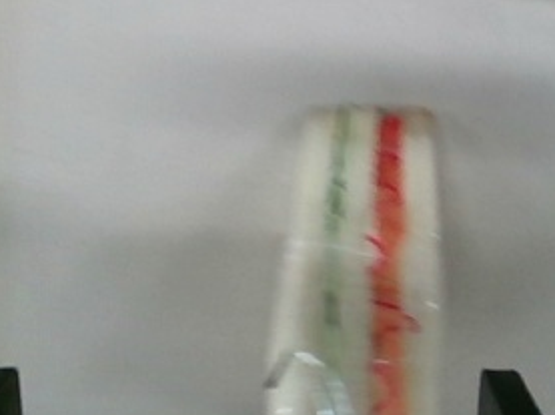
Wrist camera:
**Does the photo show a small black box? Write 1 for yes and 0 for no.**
0

